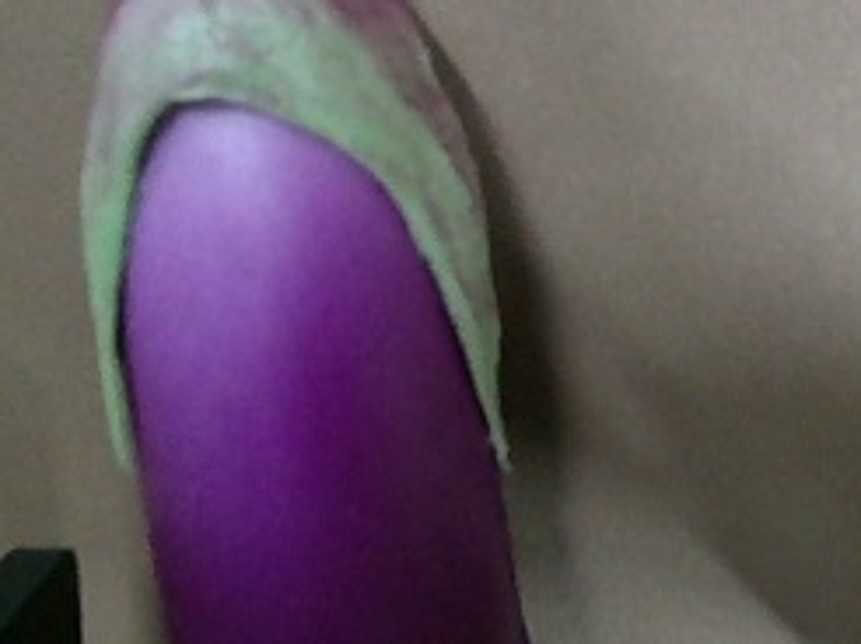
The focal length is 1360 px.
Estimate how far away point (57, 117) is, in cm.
15.3
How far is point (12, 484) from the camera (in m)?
0.160
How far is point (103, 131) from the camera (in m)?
0.117
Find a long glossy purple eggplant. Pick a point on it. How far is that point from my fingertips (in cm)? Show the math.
Where the fingertips would meet: at (482, 640), depth ≈ 16.4 cm
Long glossy purple eggplant: at (281, 190), depth ≈ 11.2 cm
Ahead = object depth - fingertip depth = 11.2 - 16.4 = -5.2 cm
Right of the fingertips ≈ -1.3 cm
Down from the fingertips ≈ -5.7 cm
Total distance = √(ahead² + right² + down²) = √((-5.2)² + (-1.3)² + (-5.7)²) = 7.8 cm
